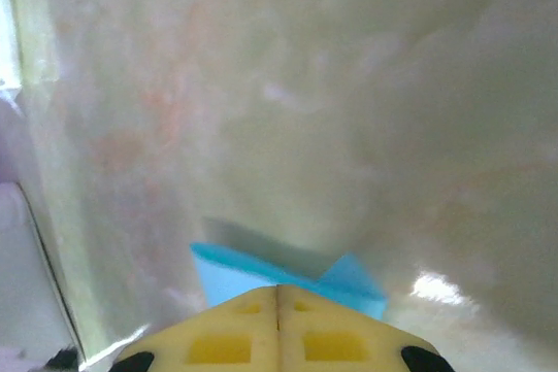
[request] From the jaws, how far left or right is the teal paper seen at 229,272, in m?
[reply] left 0.016
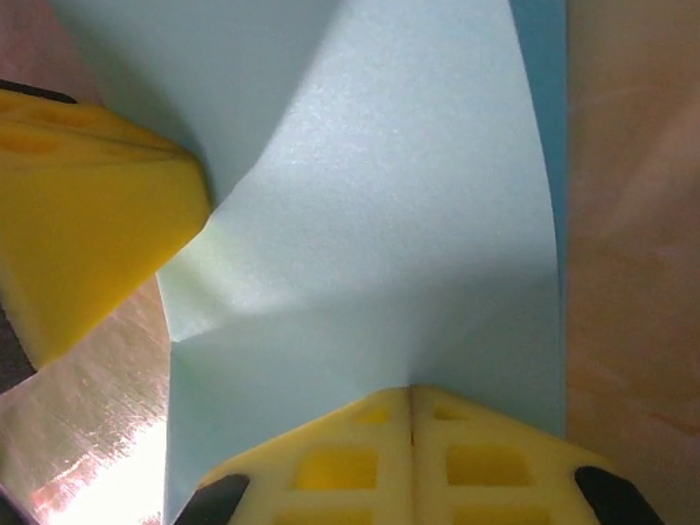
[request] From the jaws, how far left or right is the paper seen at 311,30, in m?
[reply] left 0.016
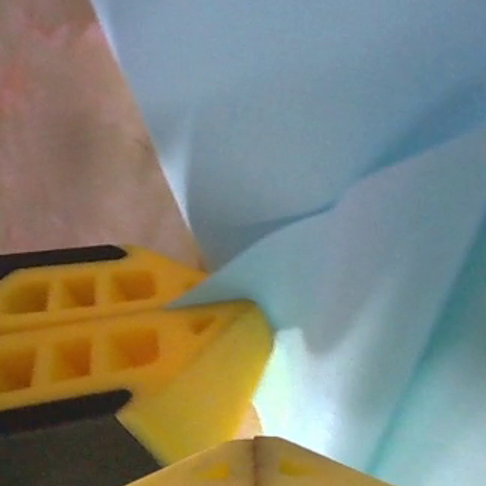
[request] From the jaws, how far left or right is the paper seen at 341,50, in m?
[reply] right 0.015
